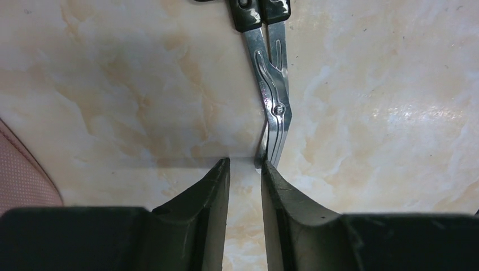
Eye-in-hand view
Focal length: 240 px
- L/R offset from the jaws to the scissors at (273, 101) (millimetres; count right as positive): 16
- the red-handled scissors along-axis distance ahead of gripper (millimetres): Not in frame.
